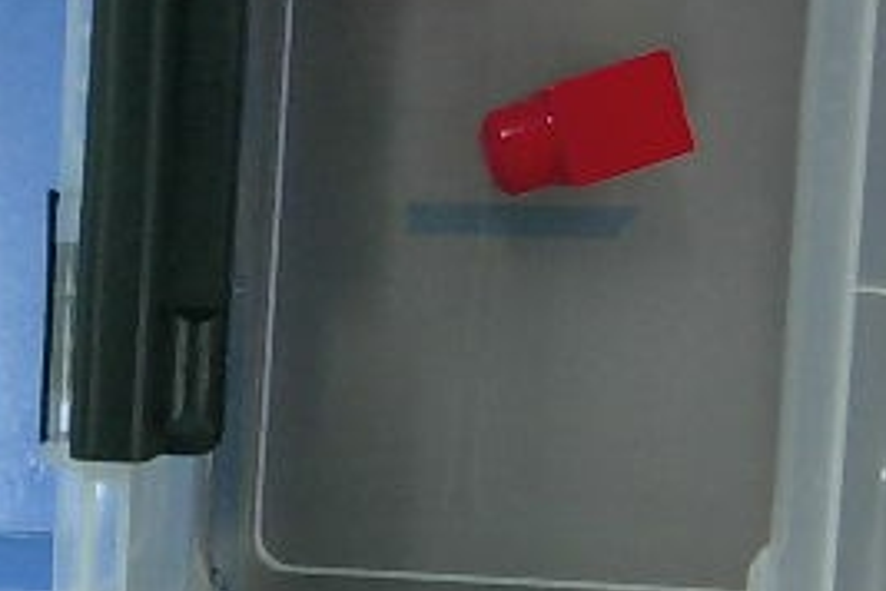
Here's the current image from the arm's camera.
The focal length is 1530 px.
The camera is separated from the red block @ [605, 124] by 0.449m.
The real width of the red block @ [605, 124] is roughly 0.032m.
